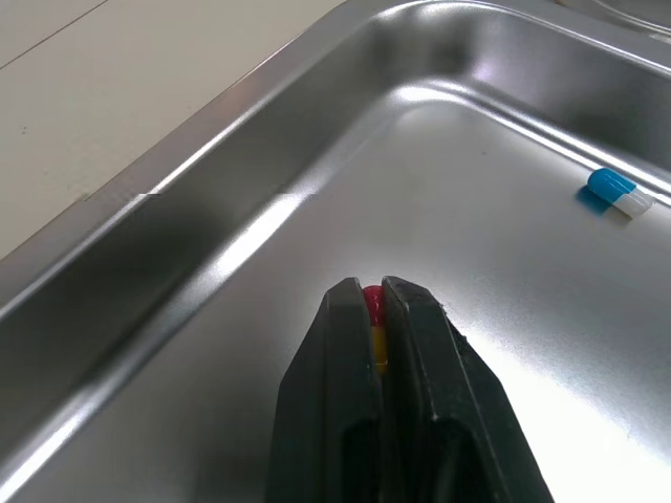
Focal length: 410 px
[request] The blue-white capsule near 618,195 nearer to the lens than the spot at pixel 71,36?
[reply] yep
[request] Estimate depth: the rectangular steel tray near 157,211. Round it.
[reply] 10 cm
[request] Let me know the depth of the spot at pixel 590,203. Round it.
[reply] 12 cm
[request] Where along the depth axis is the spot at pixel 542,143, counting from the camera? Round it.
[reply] 13 cm
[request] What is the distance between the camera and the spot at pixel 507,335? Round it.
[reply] 10 cm
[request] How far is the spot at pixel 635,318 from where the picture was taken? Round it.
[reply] 10 cm
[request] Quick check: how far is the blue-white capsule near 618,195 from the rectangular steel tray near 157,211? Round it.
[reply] 12 cm
